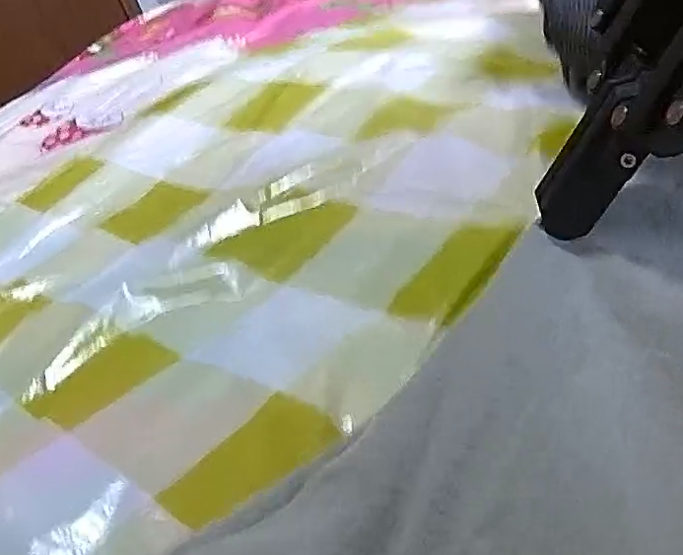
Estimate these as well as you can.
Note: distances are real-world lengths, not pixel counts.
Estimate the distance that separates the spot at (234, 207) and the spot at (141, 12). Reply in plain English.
It comes to 288.2 cm.
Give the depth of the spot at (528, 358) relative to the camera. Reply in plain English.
21.6 cm from the camera.
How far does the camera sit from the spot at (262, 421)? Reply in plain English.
Looks like 22.9 cm.
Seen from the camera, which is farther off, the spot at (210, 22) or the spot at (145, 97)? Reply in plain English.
The spot at (210, 22) is further away.
